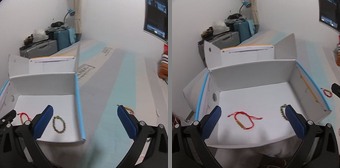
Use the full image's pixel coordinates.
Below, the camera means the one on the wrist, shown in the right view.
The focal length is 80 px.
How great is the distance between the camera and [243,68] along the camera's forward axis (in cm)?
26.7

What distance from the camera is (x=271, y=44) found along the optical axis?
752mm

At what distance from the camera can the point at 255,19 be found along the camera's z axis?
0.895 metres

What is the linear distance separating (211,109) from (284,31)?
131.9cm

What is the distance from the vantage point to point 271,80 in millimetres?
334

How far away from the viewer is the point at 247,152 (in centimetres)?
16.8

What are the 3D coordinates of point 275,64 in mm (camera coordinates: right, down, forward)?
(70, -71, 278)

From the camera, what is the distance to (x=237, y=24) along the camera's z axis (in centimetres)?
74.6

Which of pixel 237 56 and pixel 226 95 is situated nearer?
pixel 226 95

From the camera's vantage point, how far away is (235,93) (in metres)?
0.320

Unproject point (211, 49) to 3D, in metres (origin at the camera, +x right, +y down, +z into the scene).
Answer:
(-0.192, -0.152, 0.281)

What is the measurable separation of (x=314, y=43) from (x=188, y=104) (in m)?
1.569

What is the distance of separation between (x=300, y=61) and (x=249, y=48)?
387mm

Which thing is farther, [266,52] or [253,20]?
[253,20]

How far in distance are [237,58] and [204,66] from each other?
0.623 meters

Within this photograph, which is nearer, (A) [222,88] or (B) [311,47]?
(A) [222,88]

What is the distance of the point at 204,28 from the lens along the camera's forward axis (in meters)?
0.585
